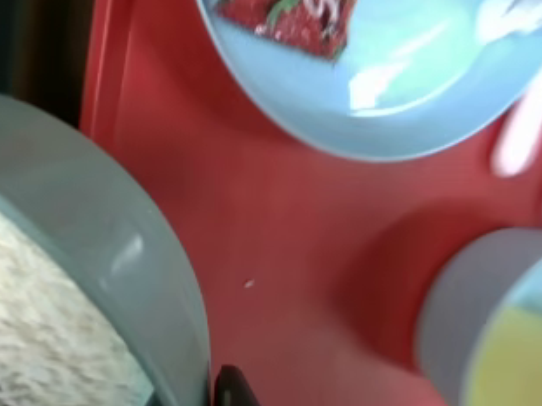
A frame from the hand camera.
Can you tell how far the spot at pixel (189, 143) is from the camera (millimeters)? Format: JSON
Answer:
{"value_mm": 211}
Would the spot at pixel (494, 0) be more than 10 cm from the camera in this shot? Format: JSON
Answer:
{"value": true}
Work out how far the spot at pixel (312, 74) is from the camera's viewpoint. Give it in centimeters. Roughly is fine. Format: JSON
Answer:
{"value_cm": 22}
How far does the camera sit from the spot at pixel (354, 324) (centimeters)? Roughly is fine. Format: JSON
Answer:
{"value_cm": 28}
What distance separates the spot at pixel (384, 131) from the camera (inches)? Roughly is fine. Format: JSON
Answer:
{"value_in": 9}
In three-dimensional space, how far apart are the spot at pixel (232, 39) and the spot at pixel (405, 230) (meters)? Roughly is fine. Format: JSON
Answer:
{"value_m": 0.13}
